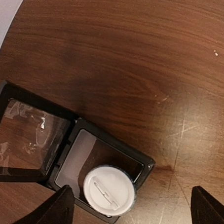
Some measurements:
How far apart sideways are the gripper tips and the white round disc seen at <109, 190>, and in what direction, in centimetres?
left by 1.7 centimetres
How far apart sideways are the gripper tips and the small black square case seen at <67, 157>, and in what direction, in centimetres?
left by 5.3 centimetres
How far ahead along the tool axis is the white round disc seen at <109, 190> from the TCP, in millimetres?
~17 millimetres
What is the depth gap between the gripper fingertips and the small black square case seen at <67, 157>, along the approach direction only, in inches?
~1.4 inches
